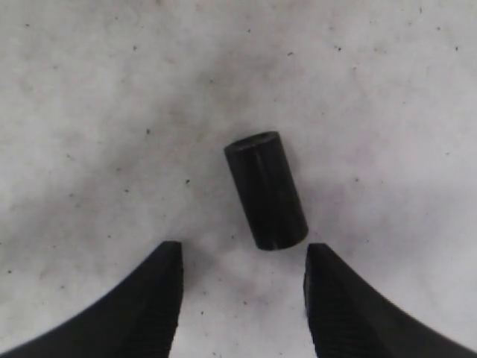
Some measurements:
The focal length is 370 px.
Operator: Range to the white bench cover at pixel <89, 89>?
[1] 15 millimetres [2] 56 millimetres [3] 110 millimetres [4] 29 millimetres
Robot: [3]
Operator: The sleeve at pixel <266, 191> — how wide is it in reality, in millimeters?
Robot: 18 millimetres
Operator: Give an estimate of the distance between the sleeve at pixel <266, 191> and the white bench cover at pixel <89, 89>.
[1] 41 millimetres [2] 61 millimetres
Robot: [2]
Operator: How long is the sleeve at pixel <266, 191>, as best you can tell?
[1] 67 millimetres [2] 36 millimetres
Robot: [2]
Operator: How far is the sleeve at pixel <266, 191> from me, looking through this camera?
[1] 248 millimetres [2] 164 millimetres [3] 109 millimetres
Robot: [3]
